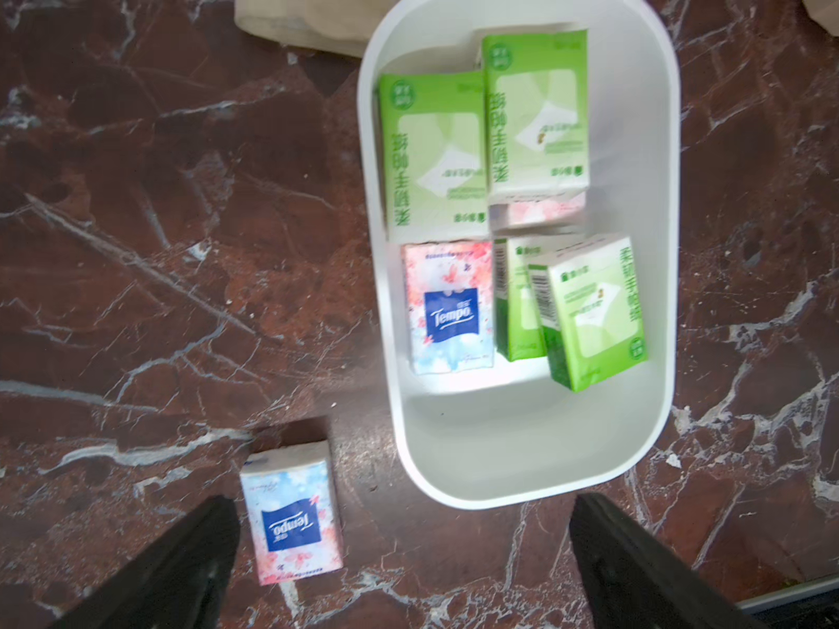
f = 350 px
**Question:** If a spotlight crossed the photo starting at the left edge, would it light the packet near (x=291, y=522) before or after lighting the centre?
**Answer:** before

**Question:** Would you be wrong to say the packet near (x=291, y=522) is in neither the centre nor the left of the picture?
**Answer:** yes

